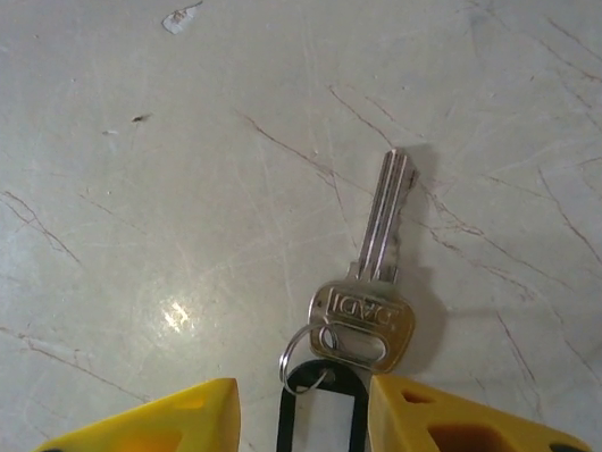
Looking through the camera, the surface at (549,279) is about 10 cm away.
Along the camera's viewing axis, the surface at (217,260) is 12 cm out.
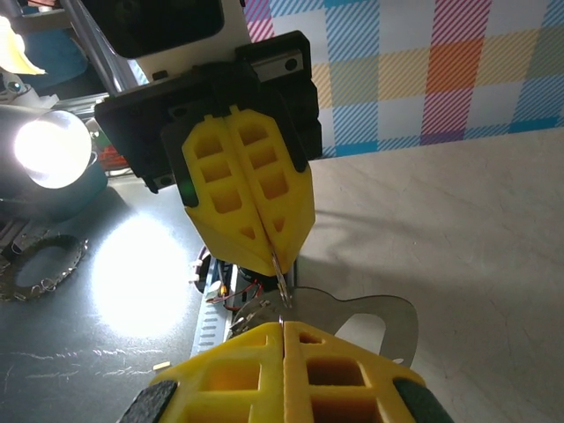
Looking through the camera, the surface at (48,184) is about 55 cm away.
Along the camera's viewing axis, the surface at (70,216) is 67 cm out.
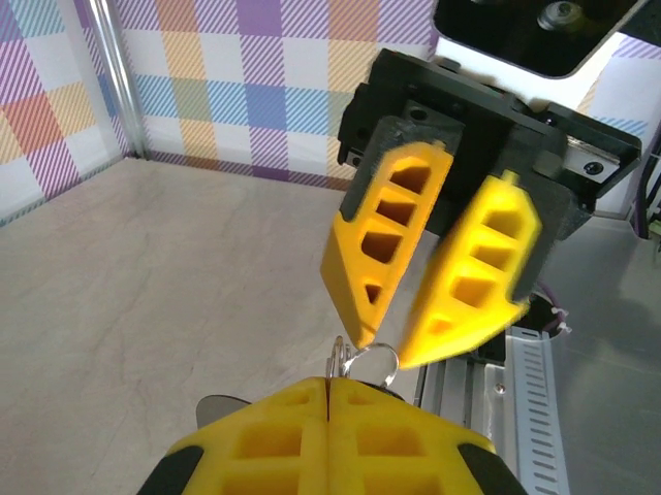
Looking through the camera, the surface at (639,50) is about 57 cm away.
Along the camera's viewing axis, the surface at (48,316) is 51 cm out.
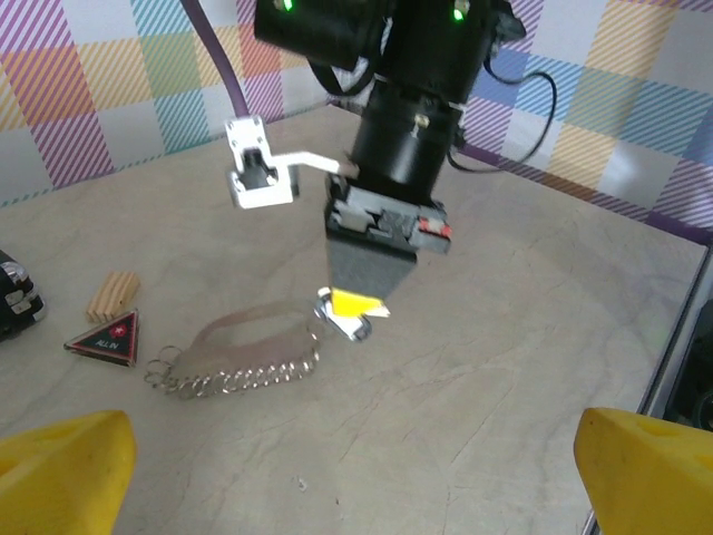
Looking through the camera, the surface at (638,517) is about 8 cm away.
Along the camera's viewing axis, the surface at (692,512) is 6 cm out.
